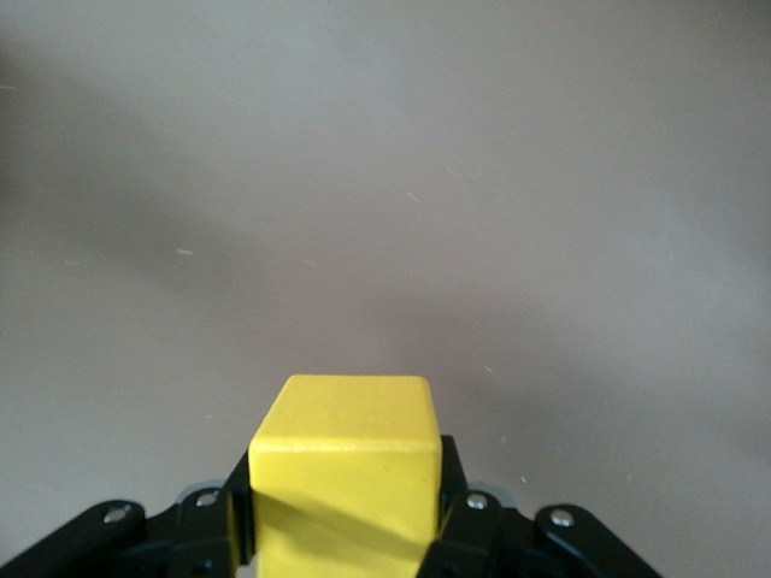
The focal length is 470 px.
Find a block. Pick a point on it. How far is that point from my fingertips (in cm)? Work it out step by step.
Where the fingertips would meet: pixel (357, 460), depth ≈ 16.4 cm
Block: pixel (346, 446), depth ≈ 11.8 cm
Ahead = object depth - fingertip depth = 11.8 - 16.4 = -4.6 cm
Right of the fingertips ≈ 0.0 cm
Down from the fingertips ≈ -2.0 cm
Distance = √(ahead² + right² + down²) = √((-4.6)² + 0.0² + (-2.0)²) = 5.0 cm
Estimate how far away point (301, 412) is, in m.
0.135
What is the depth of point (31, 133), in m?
0.374
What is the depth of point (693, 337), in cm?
35.9
